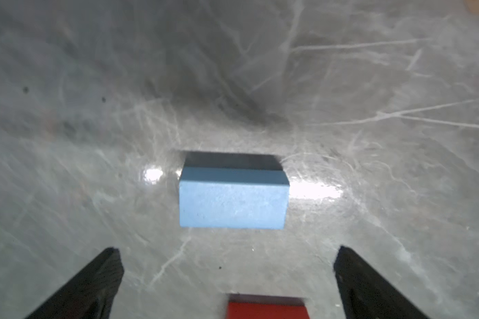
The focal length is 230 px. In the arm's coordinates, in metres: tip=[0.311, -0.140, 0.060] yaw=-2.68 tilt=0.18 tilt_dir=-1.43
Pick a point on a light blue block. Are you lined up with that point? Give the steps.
Light blue block: pixel (226, 198)
Going straight down, the gripper lands at: (231, 208)
Offset right in the image ≈ -0.004 m
Offset up in the image ≈ 0.006 m
Image right, in the arm's axes = (cos(yaw), sin(yaw)) = (cos(-2.68), sin(-2.68)) = (-0.895, -0.445)
Image up, in the arm's axes = (-sin(yaw), cos(yaw)) = (0.445, -0.895)
Move = offset right × image right + offset up × image up = -0.004 × (-0.895, -0.445) + 0.006 × (0.445, -0.895) = (0.006, -0.004) m
Goal = tip + move = (0.311, -0.140) + (0.006, -0.004) = (0.317, -0.144) m
Length of the move = √(0.006² + (-0.004)²) = 0.007 m
Lined up (within 0.02 m)? 0.007 < 0.02, so yes
